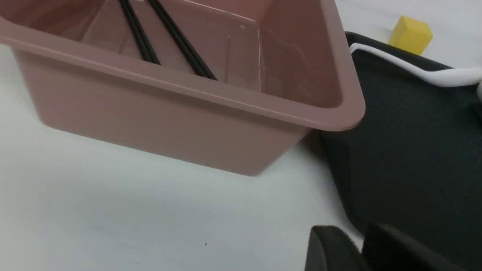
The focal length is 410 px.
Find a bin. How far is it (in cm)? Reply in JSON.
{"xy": [262, 29], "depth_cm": 44.2}
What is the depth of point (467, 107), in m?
0.43
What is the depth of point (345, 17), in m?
0.53
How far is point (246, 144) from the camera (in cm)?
25.4
